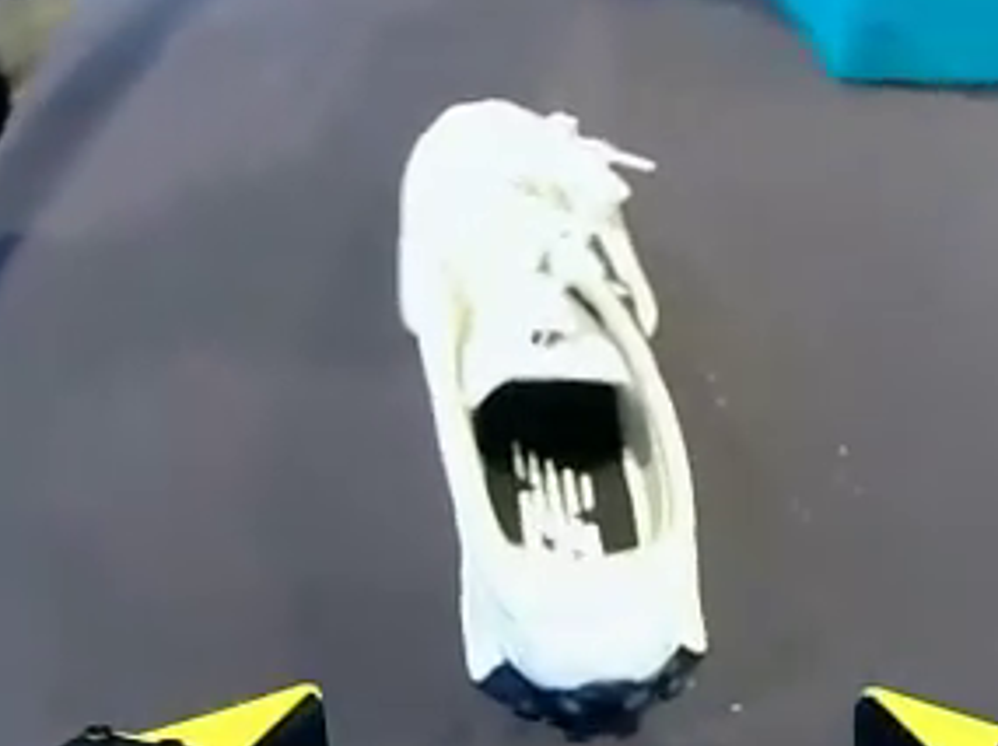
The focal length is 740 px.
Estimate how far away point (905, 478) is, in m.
0.32
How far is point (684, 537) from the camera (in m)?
0.22
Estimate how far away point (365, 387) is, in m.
0.33
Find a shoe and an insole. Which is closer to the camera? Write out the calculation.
Shoe: pixel (527, 299), depth ~ 24.1 cm
Insole: pixel (551, 439), depth ~ 28.0 cm
Compare the depths: 24.1 < 28.0
Closer to the camera: shoe
